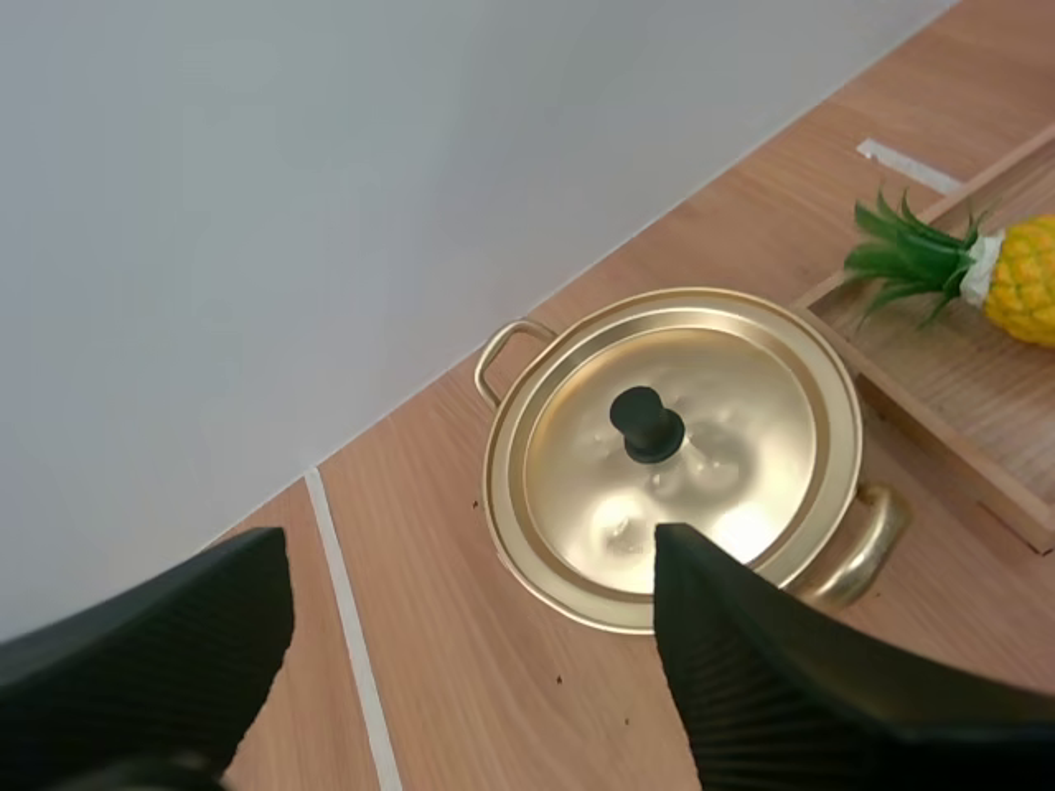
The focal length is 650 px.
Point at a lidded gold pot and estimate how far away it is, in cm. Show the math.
Location: (503, 495)
Edges: (488, 520), (854, 389)
Size in pixels = √((854 - 488)² + (520 - 389)²) = 389 px
Actual size ≈ 16.8 cm
Depth = focal length · actual size / size in pixels = 650 · 16.8 / 389 = 28.1 cm
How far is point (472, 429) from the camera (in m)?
0.44
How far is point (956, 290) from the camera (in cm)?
29.4
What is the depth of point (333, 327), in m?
0.42
